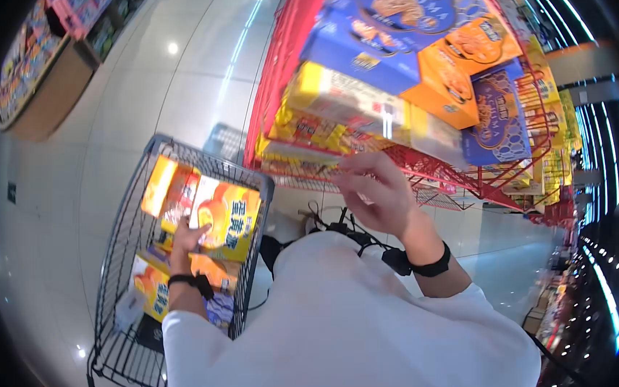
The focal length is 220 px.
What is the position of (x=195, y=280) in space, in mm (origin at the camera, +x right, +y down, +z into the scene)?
(-287, 219, 474)

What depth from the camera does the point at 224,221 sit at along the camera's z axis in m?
0.636

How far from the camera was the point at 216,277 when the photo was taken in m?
0.732

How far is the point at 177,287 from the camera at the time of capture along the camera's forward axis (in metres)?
0.405

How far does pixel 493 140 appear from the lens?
0.382m

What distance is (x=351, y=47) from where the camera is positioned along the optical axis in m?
0.277

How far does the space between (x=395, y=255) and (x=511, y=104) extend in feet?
1.502

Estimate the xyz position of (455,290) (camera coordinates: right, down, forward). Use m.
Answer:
(0.252, 0.170, 0.298)

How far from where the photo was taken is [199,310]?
1.214 feet

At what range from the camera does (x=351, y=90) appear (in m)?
0.359

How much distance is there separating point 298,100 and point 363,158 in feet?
0.609

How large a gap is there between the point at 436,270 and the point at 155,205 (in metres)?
0.738

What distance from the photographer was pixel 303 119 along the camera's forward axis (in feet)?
2.451

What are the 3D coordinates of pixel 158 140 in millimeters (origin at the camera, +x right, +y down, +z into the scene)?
(-415, -144, 495)

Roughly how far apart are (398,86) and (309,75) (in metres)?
0.165

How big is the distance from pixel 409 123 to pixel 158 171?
68.7cm

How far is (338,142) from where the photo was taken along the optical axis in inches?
35.78
